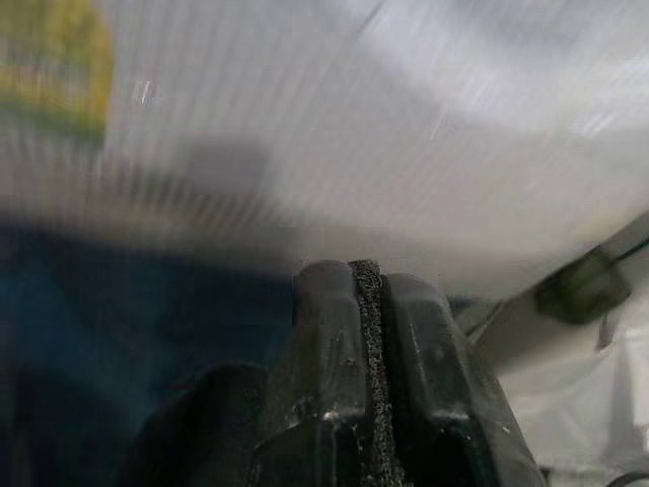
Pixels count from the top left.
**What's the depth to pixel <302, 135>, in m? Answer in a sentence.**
The distance from the camera to pixel <302, 135> is 0.211 meters.

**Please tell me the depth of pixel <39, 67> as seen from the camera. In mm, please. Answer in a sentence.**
Pixel <39, 67> is at a depth of 165 millimeters.

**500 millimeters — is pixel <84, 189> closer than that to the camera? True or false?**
True

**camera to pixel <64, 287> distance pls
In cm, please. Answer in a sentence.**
Seen from the camera, pixel <64, 287> lies at a depth of 28.6 centimeters.

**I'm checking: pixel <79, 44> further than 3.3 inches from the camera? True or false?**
True

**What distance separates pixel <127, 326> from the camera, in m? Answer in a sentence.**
The depth of pixel <127, 326> is 0.329 meters.

